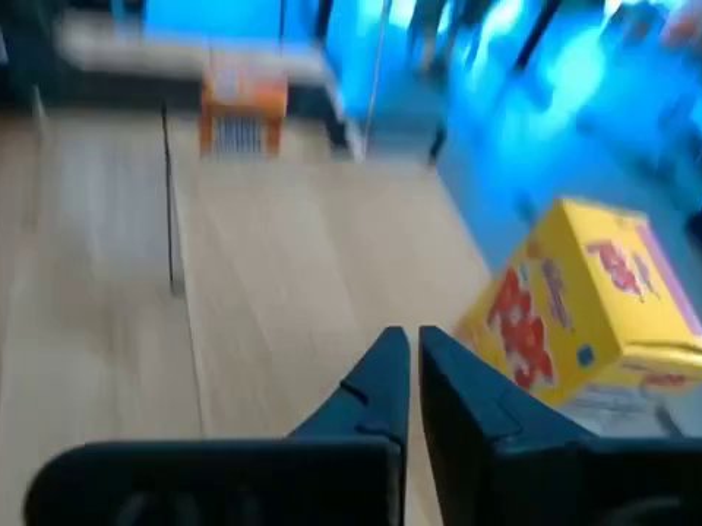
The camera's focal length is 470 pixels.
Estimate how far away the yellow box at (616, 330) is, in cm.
17.0
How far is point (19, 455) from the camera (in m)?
0.304
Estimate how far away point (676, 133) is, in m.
2.955
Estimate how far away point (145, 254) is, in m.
0.429
